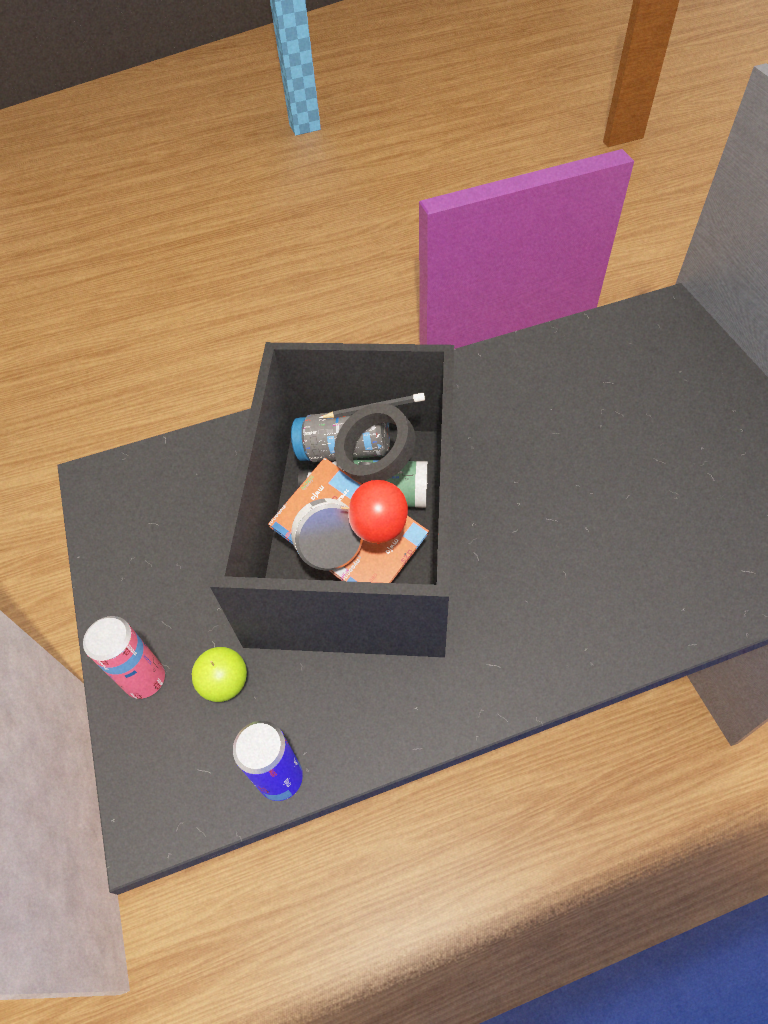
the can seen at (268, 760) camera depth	70.6cm
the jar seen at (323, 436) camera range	96.7cm
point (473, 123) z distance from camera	307.3cm
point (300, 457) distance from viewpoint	99.4cm
